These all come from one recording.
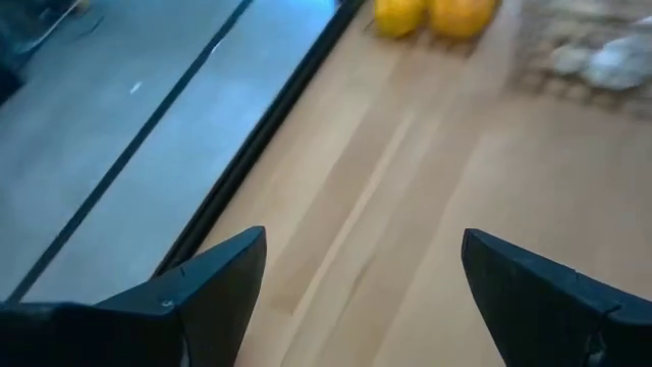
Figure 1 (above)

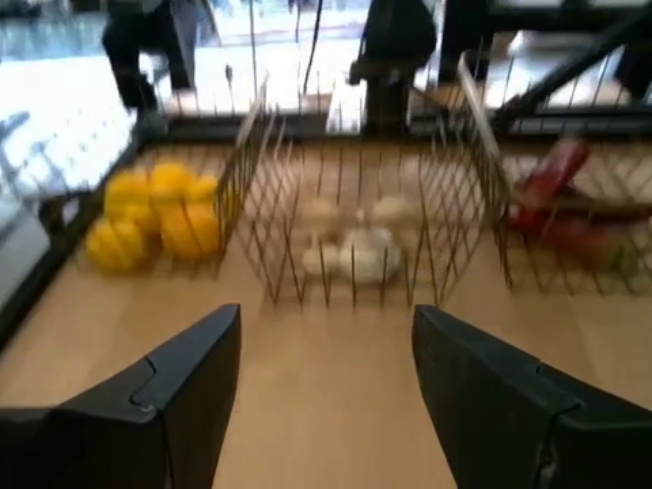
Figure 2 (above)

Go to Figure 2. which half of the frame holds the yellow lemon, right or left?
Left.
